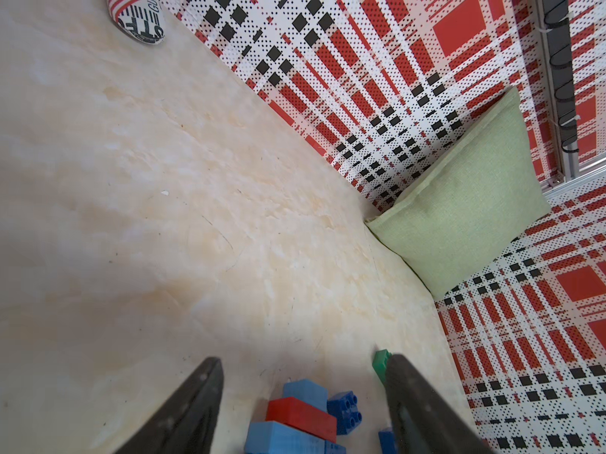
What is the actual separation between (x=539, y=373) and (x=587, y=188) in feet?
1.600

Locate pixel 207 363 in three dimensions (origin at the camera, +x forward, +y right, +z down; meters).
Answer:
(0.089, -0.033, 0.044)

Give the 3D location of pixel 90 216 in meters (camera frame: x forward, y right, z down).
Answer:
(0.198, -0.165, -0.007)

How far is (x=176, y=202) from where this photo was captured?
0.261 m

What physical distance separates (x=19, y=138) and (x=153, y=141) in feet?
0.332

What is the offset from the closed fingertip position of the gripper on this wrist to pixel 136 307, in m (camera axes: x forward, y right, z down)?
(0.099, -0.128, 0.008)

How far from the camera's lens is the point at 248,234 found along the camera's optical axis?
12.49 inches

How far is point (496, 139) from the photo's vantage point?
53.6 cm

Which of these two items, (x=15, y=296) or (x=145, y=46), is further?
(x=145, y=46)

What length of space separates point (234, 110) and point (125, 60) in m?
0.155

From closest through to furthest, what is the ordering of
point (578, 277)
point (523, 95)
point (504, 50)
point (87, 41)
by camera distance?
point (87, 41)
point (504, 50)
point (523, 95)
point (578, 277)

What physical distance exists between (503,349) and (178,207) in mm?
862

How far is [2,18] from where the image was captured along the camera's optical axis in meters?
0.210

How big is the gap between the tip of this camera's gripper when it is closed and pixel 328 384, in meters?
0.251

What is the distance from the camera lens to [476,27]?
0.455m

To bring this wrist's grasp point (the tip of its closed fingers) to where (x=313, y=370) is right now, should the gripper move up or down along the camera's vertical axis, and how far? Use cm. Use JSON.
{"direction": "down", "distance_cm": 10.9}

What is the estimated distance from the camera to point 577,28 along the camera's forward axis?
0.448m

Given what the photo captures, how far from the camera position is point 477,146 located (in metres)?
0.544

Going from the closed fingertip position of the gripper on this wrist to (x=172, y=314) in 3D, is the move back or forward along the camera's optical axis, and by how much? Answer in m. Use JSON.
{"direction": "forward", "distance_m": 0.116}

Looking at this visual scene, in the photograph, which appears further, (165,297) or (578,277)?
(578,277)

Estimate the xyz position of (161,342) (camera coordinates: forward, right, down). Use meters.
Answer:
(0.198, -0.109, 0.083)

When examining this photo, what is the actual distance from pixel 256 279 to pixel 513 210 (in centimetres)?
66.4

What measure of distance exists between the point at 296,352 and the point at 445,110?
57.9 cm

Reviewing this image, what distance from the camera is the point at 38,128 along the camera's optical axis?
196 mm

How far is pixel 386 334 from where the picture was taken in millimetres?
470

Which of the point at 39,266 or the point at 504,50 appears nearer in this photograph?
the point at 39,266

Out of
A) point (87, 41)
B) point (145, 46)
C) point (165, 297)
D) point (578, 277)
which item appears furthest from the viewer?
point (578, 277)
